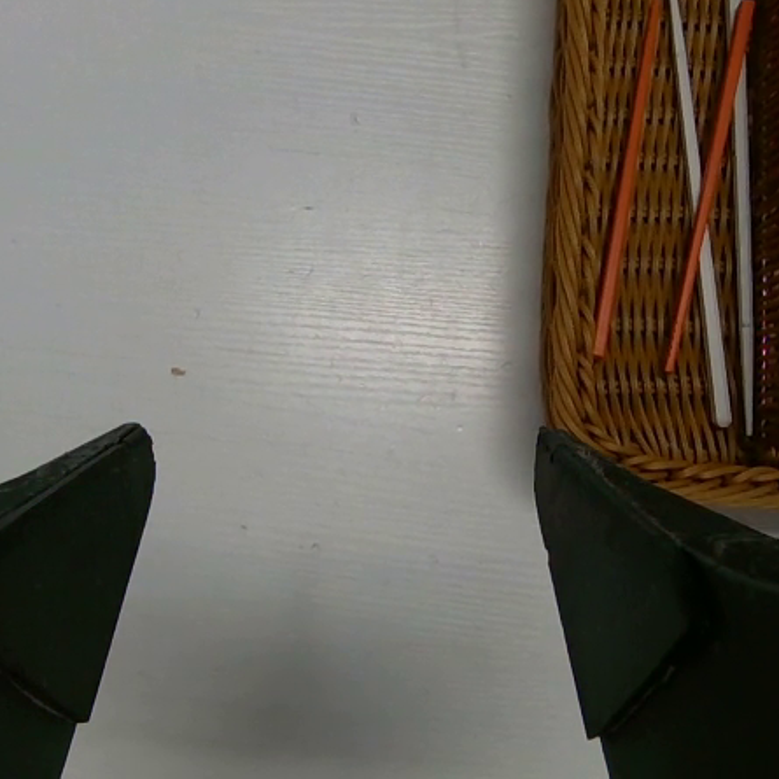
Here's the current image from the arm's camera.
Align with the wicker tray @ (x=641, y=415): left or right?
Right
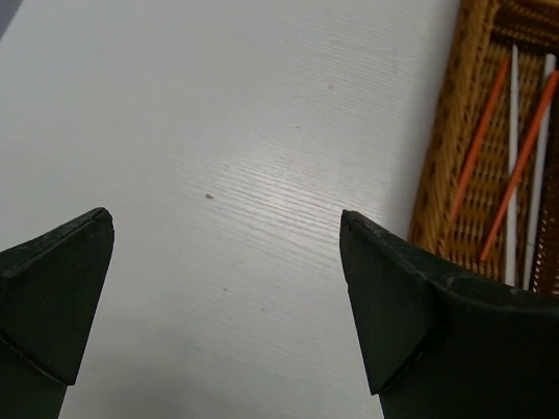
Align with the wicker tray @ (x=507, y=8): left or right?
Right
